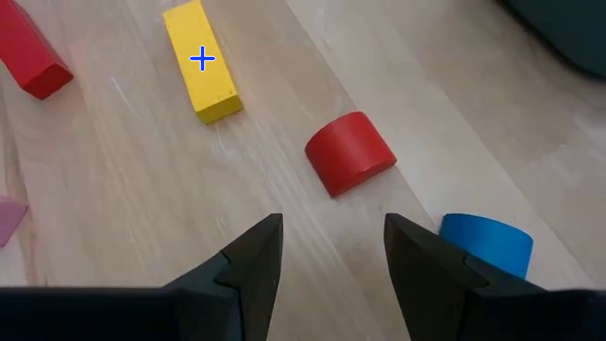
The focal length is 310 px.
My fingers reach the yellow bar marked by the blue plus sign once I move 6.8 centimetres to the left, 5.5 centimetres up and 8.6 centimetres forward.
